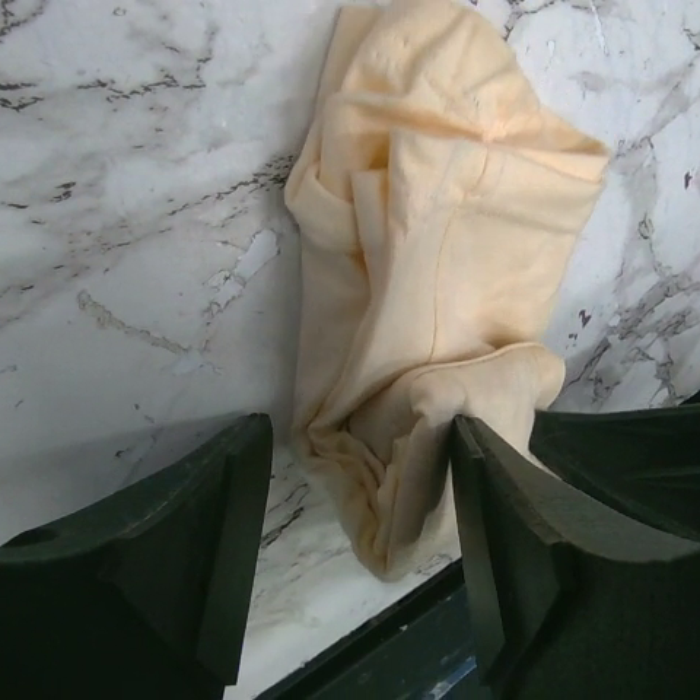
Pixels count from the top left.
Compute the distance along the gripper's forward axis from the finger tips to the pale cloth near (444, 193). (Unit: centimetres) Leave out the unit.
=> 3
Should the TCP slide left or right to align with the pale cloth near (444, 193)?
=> right
